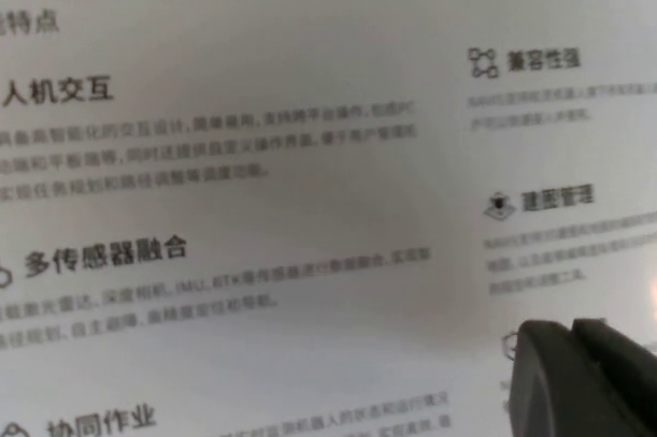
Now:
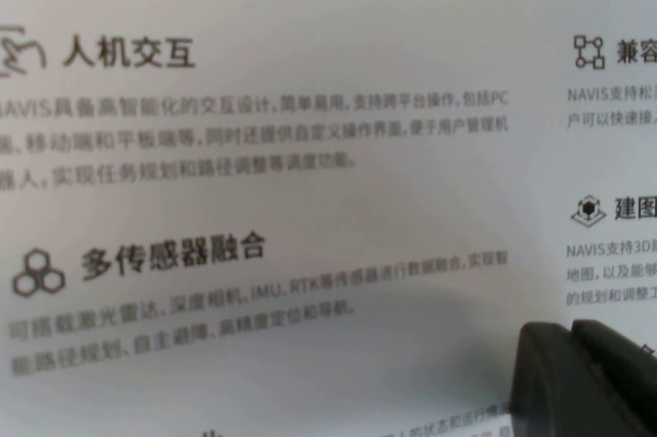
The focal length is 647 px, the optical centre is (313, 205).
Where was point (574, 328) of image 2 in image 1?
on the gripper
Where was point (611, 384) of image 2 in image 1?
on the gripper
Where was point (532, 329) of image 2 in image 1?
on the gripper
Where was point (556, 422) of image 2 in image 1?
on the gripper
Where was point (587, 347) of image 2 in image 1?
on the gripper
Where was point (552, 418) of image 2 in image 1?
on the gripper
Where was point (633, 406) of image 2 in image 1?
on the gripper
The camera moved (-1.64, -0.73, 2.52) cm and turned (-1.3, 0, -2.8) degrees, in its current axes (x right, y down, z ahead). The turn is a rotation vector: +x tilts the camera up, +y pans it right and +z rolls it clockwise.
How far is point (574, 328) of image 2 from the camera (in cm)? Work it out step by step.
Match in image 1: it moves with the camera, so can't triangulate
Estimated depth: about 10.8 cm
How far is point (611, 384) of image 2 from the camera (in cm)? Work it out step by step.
Match in image 1: it moves with the camera, so can't triangulate
Estimated depth: about 8.9 cm
